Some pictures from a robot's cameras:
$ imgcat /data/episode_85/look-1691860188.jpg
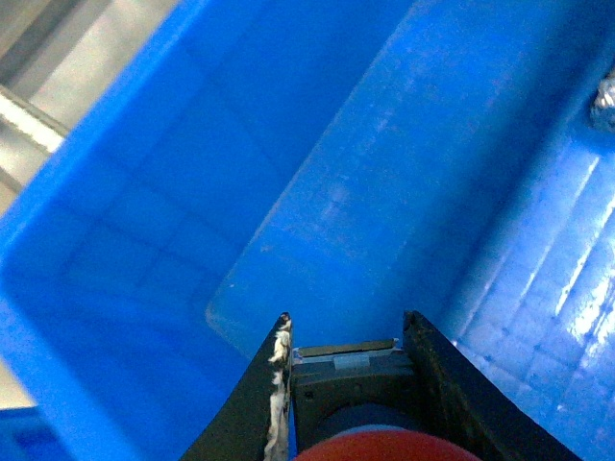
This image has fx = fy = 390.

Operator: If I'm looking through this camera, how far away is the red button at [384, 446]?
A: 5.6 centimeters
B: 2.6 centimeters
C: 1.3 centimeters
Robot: A
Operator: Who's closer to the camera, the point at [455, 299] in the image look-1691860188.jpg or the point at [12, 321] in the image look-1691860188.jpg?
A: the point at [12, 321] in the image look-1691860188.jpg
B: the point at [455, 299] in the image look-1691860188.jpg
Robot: A
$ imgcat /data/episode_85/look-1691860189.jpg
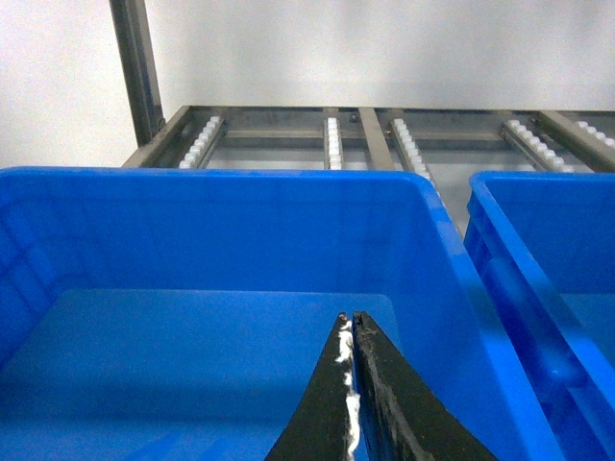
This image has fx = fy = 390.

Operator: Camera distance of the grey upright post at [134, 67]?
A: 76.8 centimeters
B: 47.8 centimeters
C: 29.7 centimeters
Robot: A
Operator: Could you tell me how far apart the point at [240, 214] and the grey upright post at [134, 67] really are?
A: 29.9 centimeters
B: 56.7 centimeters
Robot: B
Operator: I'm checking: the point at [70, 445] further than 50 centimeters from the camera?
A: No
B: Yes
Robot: A
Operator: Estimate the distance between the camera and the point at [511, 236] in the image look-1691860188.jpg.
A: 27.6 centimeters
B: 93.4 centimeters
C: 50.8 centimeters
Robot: A
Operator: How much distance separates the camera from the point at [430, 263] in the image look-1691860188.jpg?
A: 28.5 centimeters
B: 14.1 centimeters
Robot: A
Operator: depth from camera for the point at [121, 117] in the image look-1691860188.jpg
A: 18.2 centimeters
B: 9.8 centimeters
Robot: A
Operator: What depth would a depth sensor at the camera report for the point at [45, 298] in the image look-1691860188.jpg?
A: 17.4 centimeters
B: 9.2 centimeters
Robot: A
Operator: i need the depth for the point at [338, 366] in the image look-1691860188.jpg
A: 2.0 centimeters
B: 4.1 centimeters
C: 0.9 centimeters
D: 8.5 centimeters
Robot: D
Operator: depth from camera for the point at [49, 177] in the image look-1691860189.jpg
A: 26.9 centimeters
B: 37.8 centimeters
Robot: B
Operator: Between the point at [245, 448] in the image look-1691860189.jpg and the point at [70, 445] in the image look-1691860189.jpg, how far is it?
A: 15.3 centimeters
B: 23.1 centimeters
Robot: A
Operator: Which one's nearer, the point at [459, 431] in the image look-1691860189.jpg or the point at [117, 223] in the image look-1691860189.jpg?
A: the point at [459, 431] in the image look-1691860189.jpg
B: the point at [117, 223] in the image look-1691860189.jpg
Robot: A
